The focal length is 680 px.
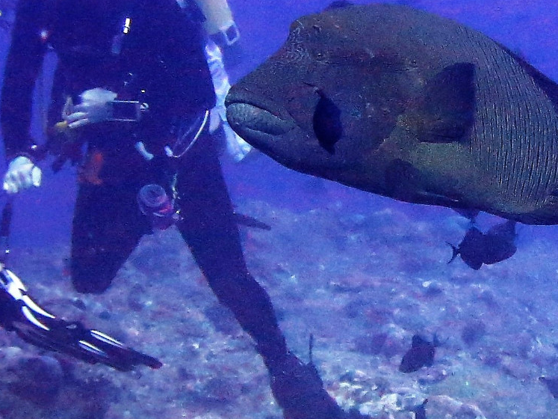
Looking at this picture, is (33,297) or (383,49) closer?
(383,49)

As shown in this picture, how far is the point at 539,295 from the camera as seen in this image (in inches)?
733

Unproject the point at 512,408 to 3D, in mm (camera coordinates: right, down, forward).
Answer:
(3369, 2818, 9791)

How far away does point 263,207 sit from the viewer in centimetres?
2213

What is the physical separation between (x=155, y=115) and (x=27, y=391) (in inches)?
116

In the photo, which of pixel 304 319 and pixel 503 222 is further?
pixel 304 319

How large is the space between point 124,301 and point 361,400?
5.82 m

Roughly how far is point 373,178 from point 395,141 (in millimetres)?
91

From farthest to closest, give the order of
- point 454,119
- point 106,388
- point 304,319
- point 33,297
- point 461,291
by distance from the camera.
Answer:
point 461,291 > point 304,319 > point 106,388 > point 33,297 > point 454,119

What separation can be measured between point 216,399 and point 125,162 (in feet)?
12.5

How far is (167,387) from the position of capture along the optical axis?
29.3 ft

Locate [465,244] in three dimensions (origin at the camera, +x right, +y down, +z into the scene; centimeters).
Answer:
(146, 26, 521)

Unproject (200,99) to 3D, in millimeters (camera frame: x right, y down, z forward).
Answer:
(-710, -1037, 6324)

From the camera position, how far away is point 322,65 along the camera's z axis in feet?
4.73

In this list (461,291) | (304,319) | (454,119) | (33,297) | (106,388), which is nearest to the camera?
(454,119)

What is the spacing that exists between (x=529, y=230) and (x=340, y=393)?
21.8 meters

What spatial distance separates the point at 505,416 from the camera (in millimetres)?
9436

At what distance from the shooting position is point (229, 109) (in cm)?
141

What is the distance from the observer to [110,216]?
6.70 m

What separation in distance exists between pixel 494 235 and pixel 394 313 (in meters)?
8.89

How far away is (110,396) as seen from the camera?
785cm

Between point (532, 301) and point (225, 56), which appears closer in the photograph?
point (225, 56)

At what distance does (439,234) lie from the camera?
69.5 ft
